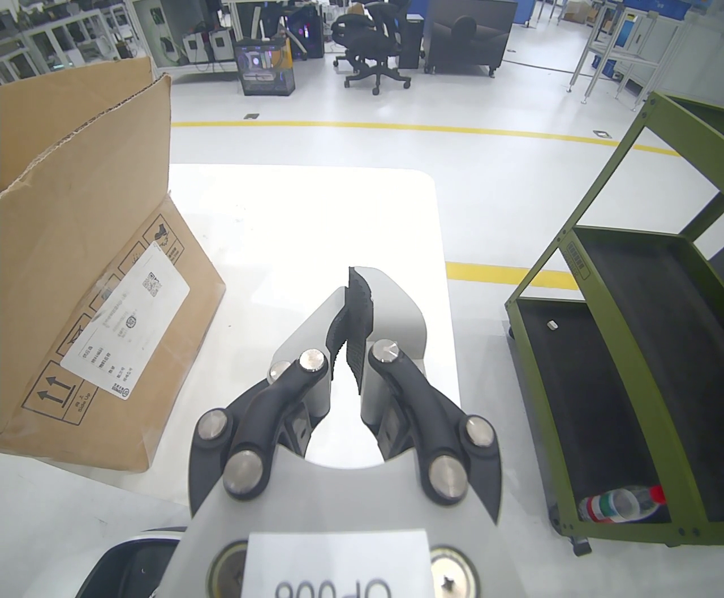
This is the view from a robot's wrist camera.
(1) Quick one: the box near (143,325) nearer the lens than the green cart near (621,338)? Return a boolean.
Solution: true
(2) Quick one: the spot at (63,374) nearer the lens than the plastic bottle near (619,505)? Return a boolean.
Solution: true
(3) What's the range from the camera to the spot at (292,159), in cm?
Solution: I'd say 175.9cm.
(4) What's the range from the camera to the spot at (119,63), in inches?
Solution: Depth: 10.2in.
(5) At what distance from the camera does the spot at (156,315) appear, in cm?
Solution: Its depth is about 27.1cm.
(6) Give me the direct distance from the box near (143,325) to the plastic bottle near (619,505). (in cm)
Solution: That's roughly 87.0cm.
